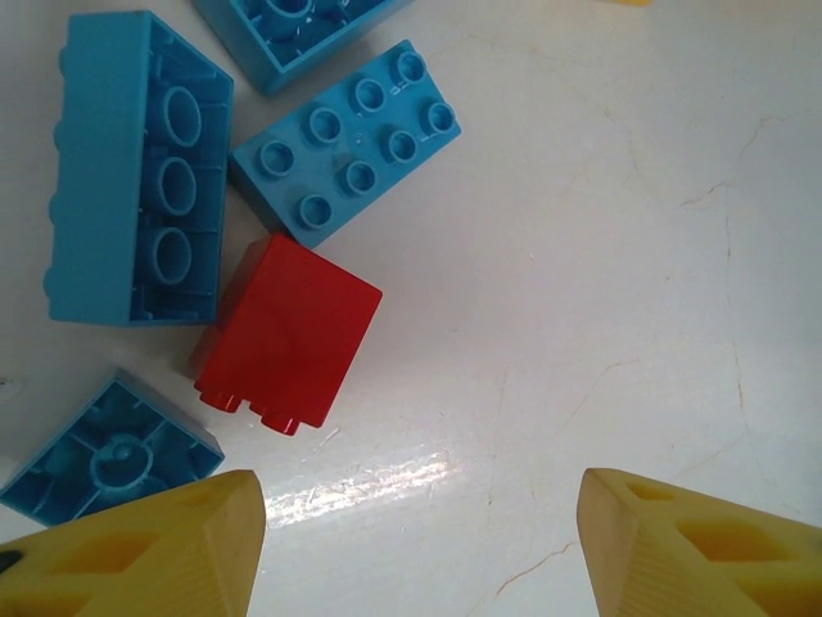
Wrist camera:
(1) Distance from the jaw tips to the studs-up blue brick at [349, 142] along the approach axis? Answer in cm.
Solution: 8 centimeters
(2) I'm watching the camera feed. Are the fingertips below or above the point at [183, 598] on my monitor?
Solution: Above
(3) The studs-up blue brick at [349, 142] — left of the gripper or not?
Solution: Yes
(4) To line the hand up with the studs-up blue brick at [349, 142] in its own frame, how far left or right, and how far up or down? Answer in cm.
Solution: Left: 2 centimeters, up: 5 centimeters
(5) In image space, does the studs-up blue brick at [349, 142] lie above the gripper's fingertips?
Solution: Yes
